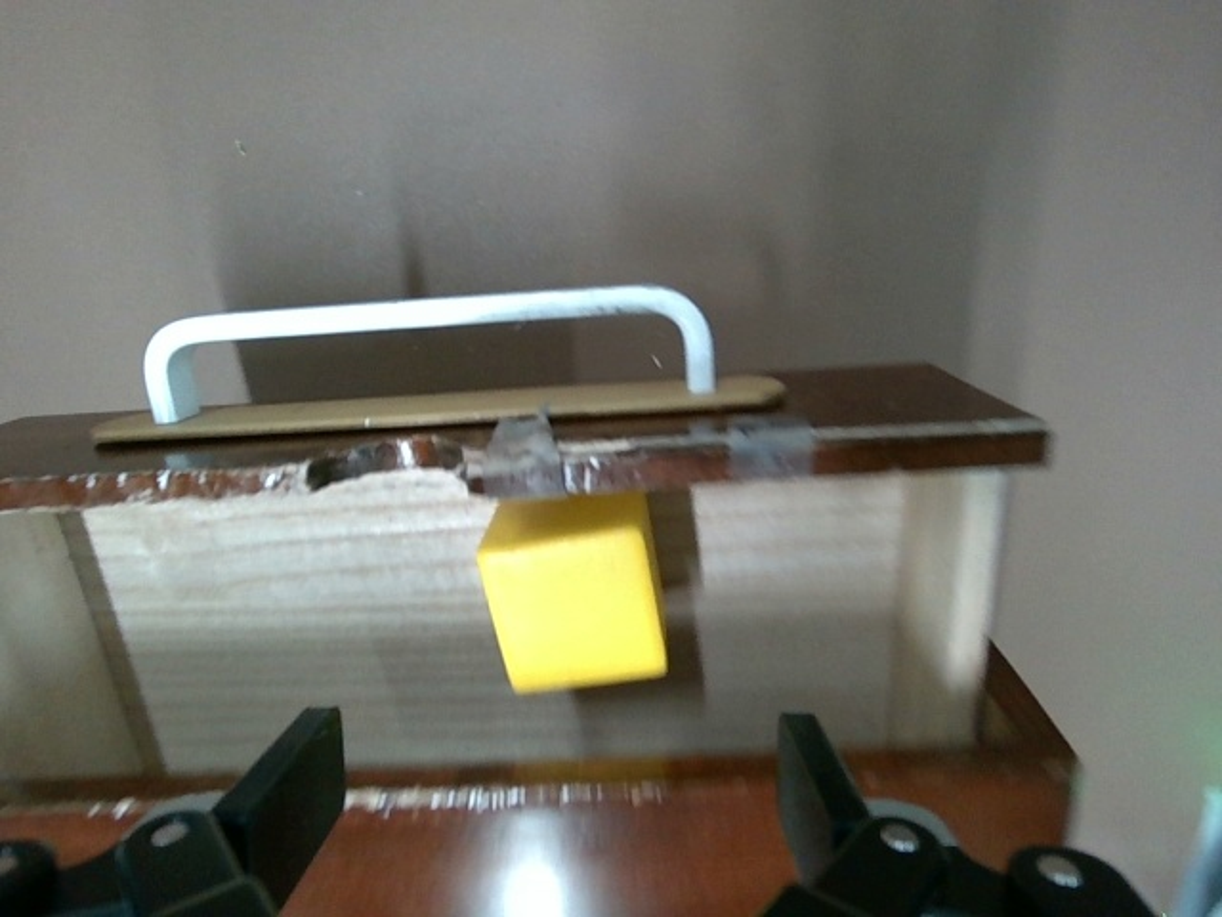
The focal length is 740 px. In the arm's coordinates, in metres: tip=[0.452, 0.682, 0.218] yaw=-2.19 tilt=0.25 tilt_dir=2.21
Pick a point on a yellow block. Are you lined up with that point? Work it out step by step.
Yellow block: pixel (566, 564)
Where the gripper would land: (591, 601)
Error right in the picture ≈ -0.007 m
Error up in the picture ≈ 0.012 m
Picture right, in the arm's axes = (cos(yaw), sin(yaw)) = (cos(-2.19), sin(-2.19)) = (-0.580, -0.814)
Picture up, in the arm's axes = (-sin(yaw), cos(yaw)) = (0.814, -0.580)
Move = error right × picture right + error up × picture up = -0.007 × (-0.580, -0.814) + 0.012 × (0.814, -0.580) = (0.014, -0.001) m
Goal = tip + move = (0.452, 0.682) + (0.014, -0.001) = (0.466, 0.681) m
Length of the move = √(0.014² + (-0.001)²) = 0.014 m
Lined up (within 0.02 m)? 0.014 < 0.02, so yes
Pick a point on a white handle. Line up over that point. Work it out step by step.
White handle: pixel (167, 354)
Where the gripper would land: (591, 601)
Error right in the picture ≈ -0.125 m
Error up in the picture ≈ 0.069 m
Picture right, in the arm's axes = (cos(yaw), sin(yaw)) = (cos(-2.19), sin(-2.19)) = (-0.580, -0.814)
Picture up, in the arm's axes = (-sin(yaw), cos(yaw)) = (0.814, -0.580)
Move = error right × picture right + error up × picture up = -0.125 × (-0.580, -0.814) + 0.069 × (0.814, -0.580) = (0.129, 0.062) m
Goal = tip + move = (0.452, 0.682) + (0.129, 0.062) = (0.581, 0.744) m
Length of the move = √(0.129² + 0.062²) = 0.143 m
Already lined up (within 0.02 m)? 0.143 ≥ 0.02, so no
